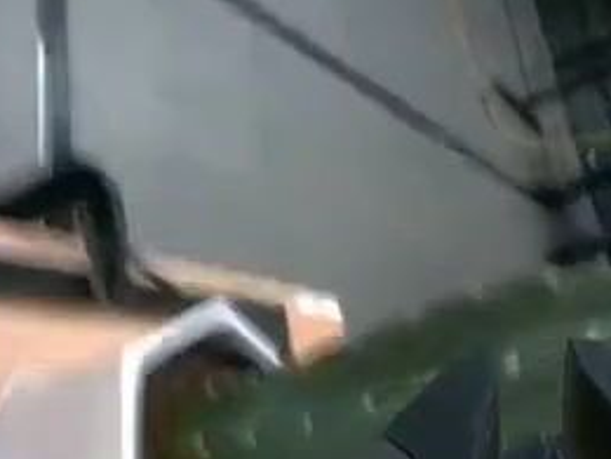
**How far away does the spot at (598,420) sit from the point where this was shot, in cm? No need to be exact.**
8 centimetres

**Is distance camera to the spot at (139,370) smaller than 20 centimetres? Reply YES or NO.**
NO

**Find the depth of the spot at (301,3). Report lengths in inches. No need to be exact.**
104 inches

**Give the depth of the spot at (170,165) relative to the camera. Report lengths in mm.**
1879 millimetres

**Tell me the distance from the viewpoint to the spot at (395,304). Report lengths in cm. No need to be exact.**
244 centimetres

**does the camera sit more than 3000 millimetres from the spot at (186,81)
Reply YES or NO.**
NO

